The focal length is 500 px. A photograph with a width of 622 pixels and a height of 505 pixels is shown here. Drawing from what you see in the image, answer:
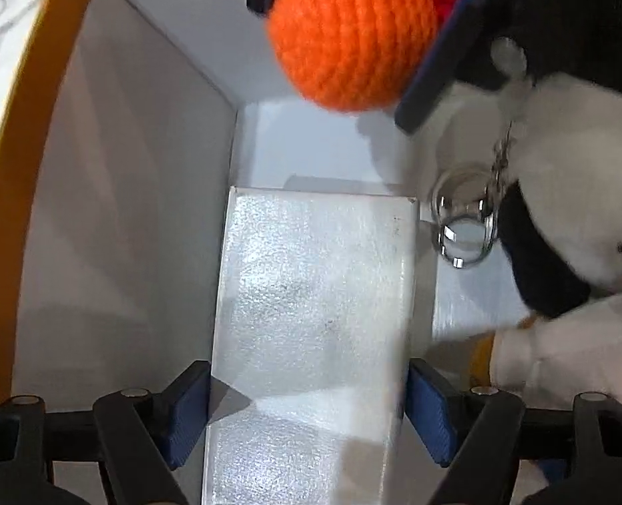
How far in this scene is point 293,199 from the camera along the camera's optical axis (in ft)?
0.407

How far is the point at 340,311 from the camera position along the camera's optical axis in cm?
12.1

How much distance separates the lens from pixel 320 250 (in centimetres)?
12.2

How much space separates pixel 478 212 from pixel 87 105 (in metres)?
0.145

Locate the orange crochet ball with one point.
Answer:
[352, 29]

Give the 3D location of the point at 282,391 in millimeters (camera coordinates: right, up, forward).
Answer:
(-7, -36, 123)

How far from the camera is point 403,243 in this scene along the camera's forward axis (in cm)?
11.7

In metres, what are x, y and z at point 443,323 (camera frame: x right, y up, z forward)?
(0.050, -0.027, 0.181)

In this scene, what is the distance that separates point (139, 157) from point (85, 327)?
6.2 cm

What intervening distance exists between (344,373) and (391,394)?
1.3 cm

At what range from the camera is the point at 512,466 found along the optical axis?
7.1cm

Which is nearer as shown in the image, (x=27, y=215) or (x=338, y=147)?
(x=27, y=215)

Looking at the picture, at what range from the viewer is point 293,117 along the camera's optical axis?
0.213 m

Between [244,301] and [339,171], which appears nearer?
[244,301]

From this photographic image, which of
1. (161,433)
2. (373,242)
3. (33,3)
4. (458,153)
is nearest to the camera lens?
(161,433)

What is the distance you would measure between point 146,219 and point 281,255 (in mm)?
70

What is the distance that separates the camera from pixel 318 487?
0.397 ft

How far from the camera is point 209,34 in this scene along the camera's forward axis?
0.164m
